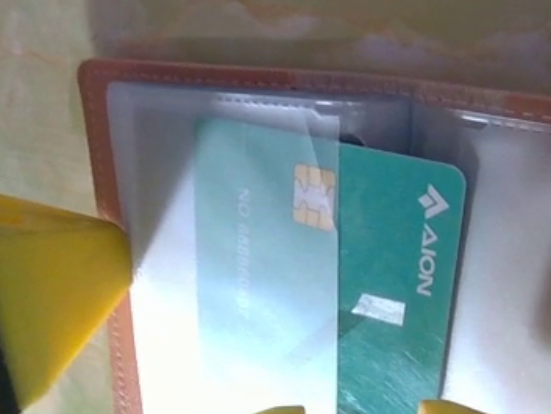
Out of the spot at pixel 216,135 and the spot at pixel 479,228, which is closer in?
the spot at pixel 479,228
Does the camera see the spot at pixel 223,233 from a shorter distance than the spot at pixel 412,328?
no
Estimate the camera's range to the paler card at 256,264.
roughly 120 mm
Which one is less deep in the scene, the spot at pixel 184,244 or the spot at pixel 512,389?
the spot at pixel 512,389
Tell me the distance from the viewpoint to the spot at pixel 292,285.
roughly 115 mm
